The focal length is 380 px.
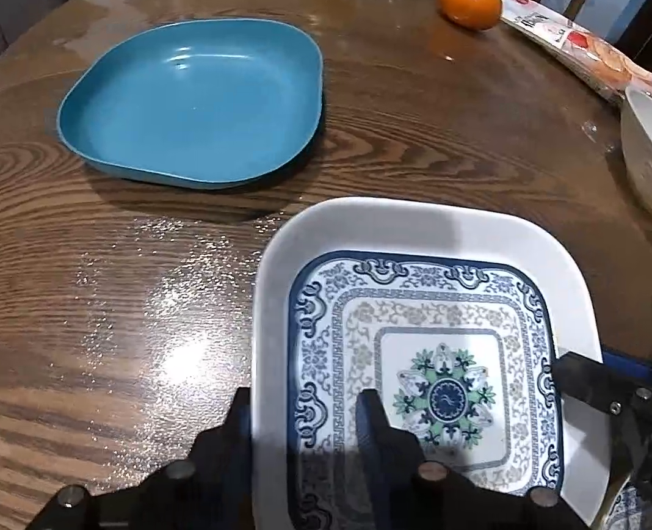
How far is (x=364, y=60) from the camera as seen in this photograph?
226 mm

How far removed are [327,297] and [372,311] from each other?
0.059 feet

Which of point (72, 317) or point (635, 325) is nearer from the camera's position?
point (72, 317)

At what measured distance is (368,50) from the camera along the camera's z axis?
233mm

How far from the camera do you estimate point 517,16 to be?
300mm

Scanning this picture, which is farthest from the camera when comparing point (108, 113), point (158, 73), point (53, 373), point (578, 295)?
point (158, 73)

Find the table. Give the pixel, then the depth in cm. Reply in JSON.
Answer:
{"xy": [66, 304], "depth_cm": 12.7}

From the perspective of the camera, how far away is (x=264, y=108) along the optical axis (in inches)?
7.04

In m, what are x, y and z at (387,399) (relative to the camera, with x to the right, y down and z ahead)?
(0.022, 0.048, 0.128)

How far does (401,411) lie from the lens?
12.6 cm

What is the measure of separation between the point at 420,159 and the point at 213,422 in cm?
15.8

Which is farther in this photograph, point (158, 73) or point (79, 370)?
point (158, 73)

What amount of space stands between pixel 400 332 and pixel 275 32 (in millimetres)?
176

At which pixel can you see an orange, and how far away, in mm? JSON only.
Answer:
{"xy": [469, 1], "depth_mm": 251}

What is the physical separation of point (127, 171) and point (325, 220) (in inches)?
3.26

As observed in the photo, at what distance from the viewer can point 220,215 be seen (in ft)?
0.507

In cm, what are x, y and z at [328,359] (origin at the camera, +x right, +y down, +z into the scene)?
(0.1, 3.4, 13.1)

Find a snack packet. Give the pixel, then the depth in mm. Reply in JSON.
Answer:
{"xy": [580, 49], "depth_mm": 268}

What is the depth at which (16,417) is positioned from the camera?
0.102 meters

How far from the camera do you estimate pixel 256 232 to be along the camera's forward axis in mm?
154
